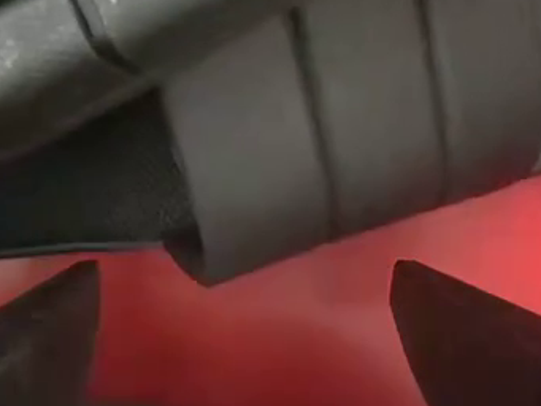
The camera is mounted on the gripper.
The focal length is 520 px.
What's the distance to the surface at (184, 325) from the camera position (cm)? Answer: Around 13.6 cm.
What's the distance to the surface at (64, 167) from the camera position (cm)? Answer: Around 12.0 cm.
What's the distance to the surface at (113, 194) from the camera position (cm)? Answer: Around 12.3 cm.
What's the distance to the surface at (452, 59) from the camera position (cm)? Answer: Around 9.6 cm.
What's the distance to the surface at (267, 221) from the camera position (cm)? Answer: Around 9.9 cm.
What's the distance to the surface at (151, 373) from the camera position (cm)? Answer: Around 13.6 cm.
